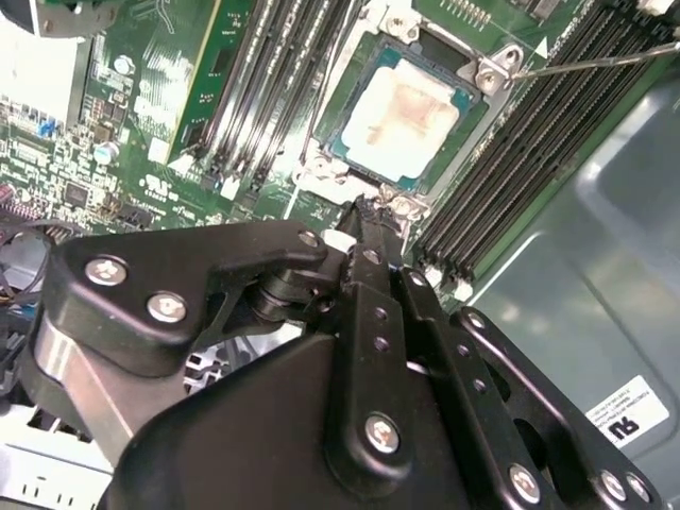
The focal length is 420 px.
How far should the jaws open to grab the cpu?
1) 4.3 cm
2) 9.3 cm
1
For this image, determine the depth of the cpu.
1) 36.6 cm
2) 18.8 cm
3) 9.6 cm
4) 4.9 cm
2
